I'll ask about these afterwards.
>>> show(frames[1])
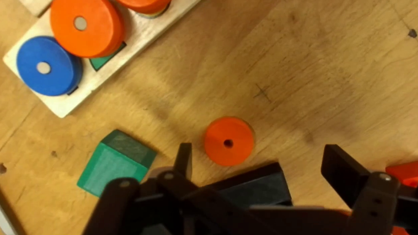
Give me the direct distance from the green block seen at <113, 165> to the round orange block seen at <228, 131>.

3.1 in

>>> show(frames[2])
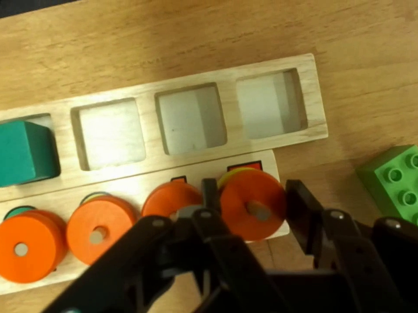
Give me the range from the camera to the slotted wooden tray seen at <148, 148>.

7.5 in

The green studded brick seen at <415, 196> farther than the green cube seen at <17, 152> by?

1.1 in

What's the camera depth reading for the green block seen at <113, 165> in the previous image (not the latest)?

6.3 in

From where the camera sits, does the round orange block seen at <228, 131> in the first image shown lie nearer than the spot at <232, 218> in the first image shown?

no

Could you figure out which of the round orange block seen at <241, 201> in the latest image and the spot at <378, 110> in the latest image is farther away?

the spot at <378, 110> in the latest image

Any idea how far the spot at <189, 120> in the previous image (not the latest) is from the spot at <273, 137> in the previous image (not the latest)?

2.5 in

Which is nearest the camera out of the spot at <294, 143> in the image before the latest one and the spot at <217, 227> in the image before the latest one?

the spot at <217, 227> in the image before the latest one

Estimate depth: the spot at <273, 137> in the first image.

7.0 in

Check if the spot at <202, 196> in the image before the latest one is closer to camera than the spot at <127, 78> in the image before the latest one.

yes

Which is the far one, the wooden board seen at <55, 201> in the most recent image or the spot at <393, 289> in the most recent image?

the wooden board seen at <55, 201> in the most recent image

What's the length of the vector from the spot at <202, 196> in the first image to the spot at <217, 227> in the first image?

0.6 in

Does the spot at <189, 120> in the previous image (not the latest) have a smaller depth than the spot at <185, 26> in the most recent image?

yes

